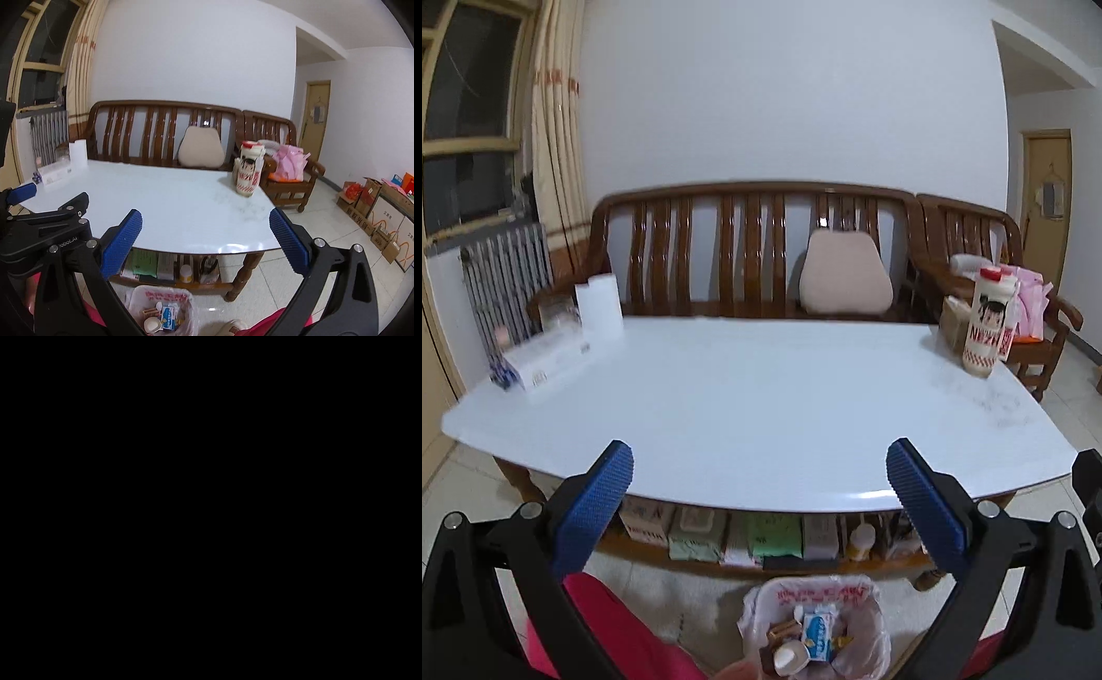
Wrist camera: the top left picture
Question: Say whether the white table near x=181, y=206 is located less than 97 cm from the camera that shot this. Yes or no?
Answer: Yes

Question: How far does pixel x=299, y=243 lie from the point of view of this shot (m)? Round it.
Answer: About 0.07 m

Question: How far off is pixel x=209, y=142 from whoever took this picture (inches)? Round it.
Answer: About 58 in

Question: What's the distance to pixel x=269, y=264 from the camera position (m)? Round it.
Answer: About 0.81 m

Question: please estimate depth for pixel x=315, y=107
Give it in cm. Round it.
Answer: About 261 cm

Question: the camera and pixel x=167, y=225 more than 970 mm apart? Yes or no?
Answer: No

